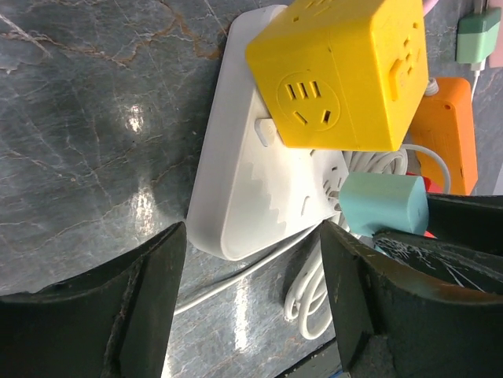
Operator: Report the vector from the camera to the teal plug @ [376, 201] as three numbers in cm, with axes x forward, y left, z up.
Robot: (17.3, -6.7, -0.6)
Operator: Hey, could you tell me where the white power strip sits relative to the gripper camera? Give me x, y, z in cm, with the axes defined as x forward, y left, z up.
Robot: (16.4, -0.3, 0.0)
